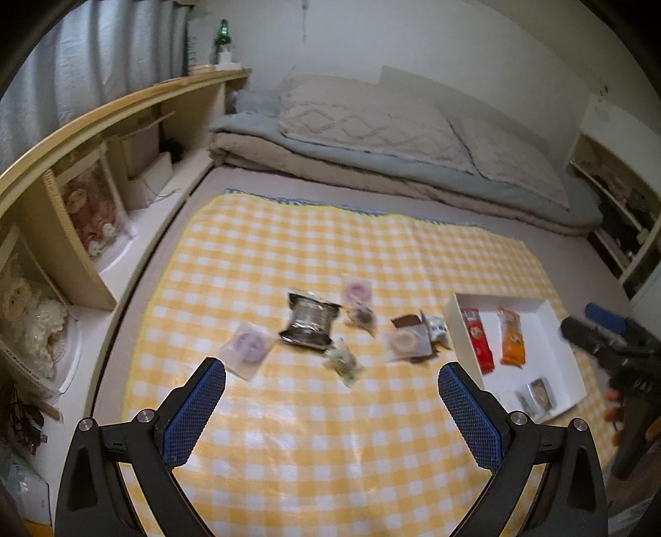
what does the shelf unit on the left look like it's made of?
it looks like it's made of wood.
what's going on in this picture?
a gripper is over a yellow and white checked cloth with small wrapped snacks and a white box on it, with a bed and shelves behind.
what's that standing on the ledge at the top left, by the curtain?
a green bottle
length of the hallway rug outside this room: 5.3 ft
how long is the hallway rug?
5.3 ft
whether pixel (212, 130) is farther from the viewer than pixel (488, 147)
no
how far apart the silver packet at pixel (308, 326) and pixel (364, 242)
25.7 cm
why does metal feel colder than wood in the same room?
metal conducts heat away from your hand faster than wood does.
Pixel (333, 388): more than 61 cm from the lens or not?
no
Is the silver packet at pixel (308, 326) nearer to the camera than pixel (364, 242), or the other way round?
the silver packet at pixel (308, 326)
